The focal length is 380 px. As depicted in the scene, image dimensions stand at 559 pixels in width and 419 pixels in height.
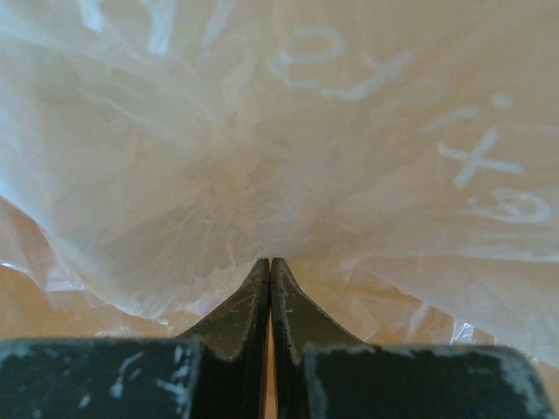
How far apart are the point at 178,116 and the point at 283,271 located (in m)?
0.078

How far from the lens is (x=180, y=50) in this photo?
14.7cm

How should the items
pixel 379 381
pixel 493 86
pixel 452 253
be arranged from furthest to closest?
1. pixel 452 253
2. pixel 493 86
3. pixel 379 381

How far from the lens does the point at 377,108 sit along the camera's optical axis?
150 mm

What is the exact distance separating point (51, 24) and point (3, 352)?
0.157 meters

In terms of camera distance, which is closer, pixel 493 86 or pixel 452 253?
pixel 493 86

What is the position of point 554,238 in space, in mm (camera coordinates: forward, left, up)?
(162, -120, -13)

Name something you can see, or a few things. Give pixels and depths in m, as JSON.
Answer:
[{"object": "pale pink trash bag", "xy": [172, 131], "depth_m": 0.157}]

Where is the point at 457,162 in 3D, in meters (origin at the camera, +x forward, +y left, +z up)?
(0.154, -0.073, 0.019)

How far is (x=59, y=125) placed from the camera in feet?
0.511

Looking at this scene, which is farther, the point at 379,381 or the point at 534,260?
the point at 534,260

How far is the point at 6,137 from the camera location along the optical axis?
0.512 feet

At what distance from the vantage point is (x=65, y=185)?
6.27 inches

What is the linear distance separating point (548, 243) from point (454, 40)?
0.096m

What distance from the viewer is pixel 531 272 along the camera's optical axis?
0.547 feet

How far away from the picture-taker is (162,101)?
0.154 metres

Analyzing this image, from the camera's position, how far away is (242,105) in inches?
5.94

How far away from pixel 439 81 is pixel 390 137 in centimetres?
2.8
